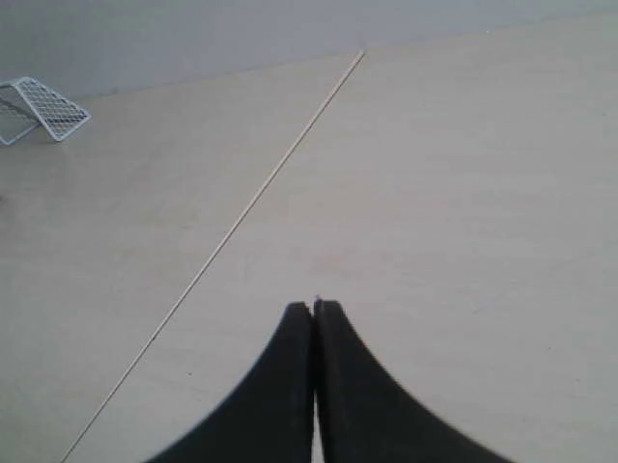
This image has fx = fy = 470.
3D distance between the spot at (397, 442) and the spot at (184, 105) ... 80.0 centimetres
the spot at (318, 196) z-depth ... 46.6 centimetres
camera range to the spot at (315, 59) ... 75.7 centimetres
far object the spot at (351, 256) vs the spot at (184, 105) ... the spot at (184, 105)
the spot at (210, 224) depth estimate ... 49.3 centimetres
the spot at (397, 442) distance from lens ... 6.2 centimetres
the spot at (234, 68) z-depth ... 80.7 centimetres
